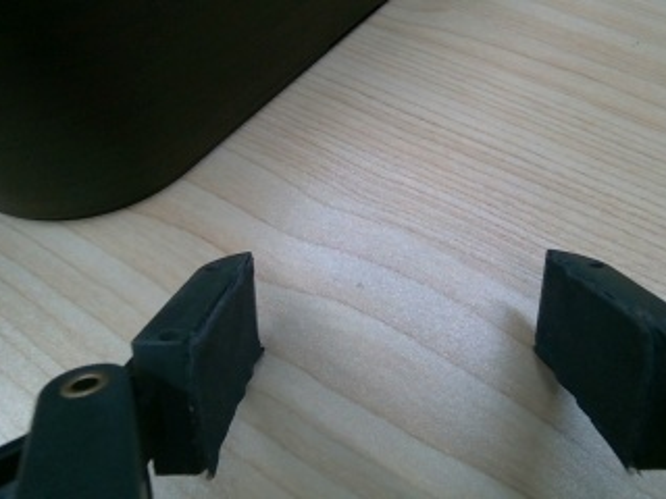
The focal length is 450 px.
1. Let me know the depth of the tin near <75, 102>. Measure in millimetres. Roughly is fine.
Around 97 mm
2. Who is nearer to the camera, the spot at <117, 273> or the spot at <192, 412>?
The spot at <192, 412>
3. Quick one: depth of the spot at <471, 479>, in millimetres? Roughly is fine.
Around 89 mm
4. Need depth of the spot at <103, 317> from the camera. Measure in millimetres. Roughly is fine.
Around 110 mm
